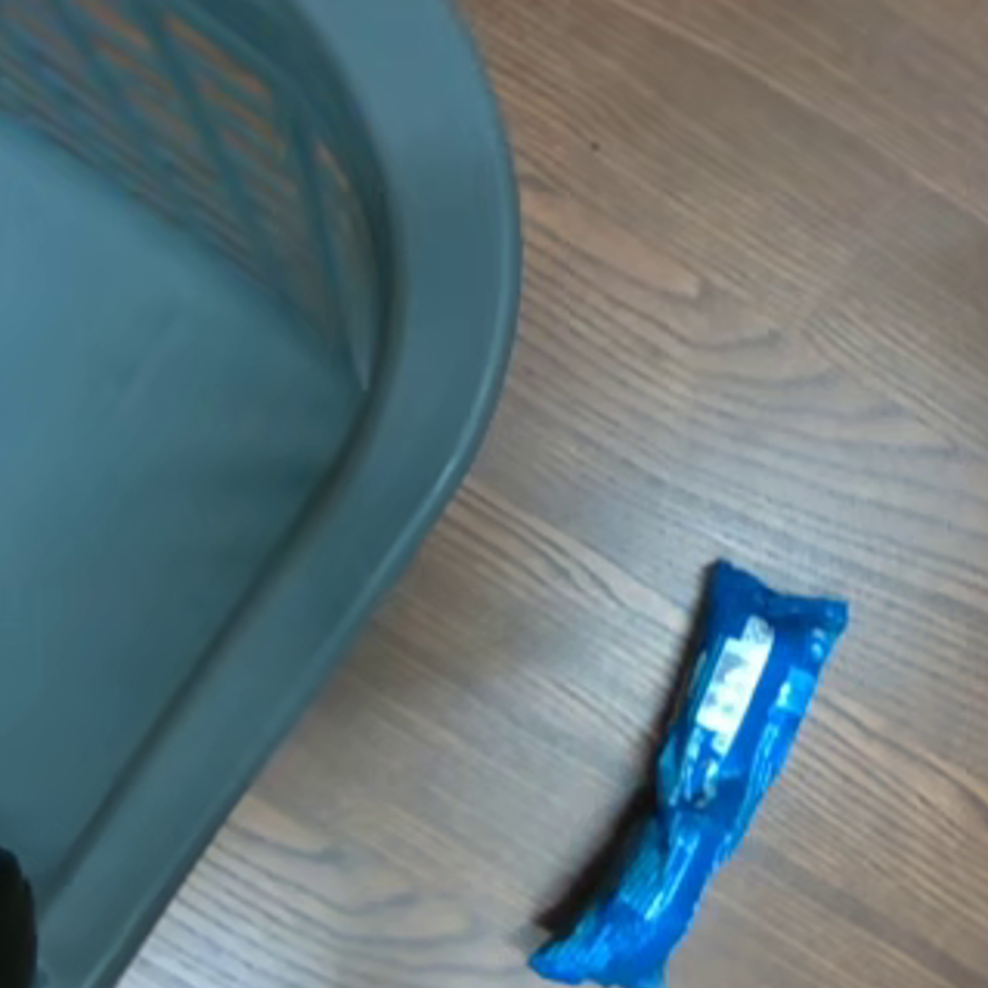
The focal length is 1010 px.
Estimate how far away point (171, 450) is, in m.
0.405
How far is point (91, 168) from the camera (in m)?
0.384
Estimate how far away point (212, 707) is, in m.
0.148
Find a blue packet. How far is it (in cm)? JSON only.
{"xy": [772, 630], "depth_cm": 41.6}
